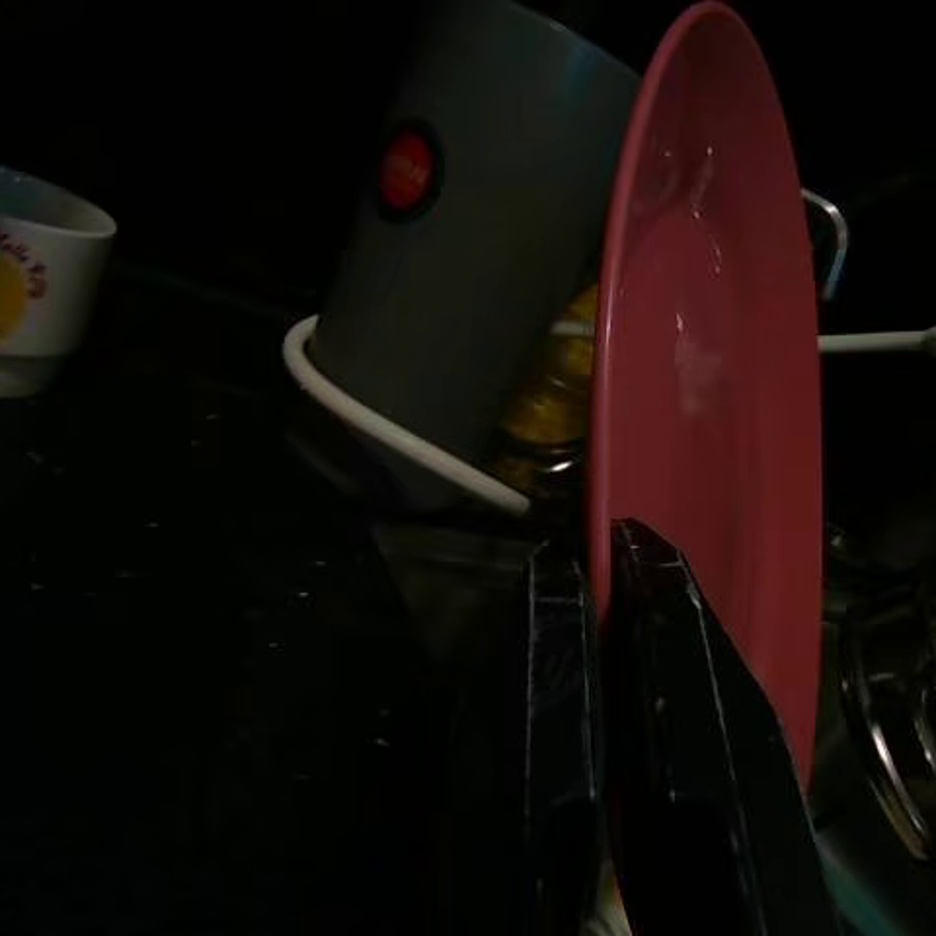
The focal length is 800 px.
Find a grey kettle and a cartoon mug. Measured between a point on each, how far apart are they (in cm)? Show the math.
Grey kettle: at (467, 233), depth ~ 36.3 cm
Cartoon mug: at (0, 272), depth ~ 30.6 cm
Difference in the image plane ~ 17.9 cm
Depth difference = 36.3 - 30.6 = 5.7 cm
Total distance = sqrt(difference in the image plane**2 + depth difference**2) = sqrt(17.9**2 + 5.7**2) = 18.8 cm
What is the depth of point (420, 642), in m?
0.33
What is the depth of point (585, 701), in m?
0.07
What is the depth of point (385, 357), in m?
0.39
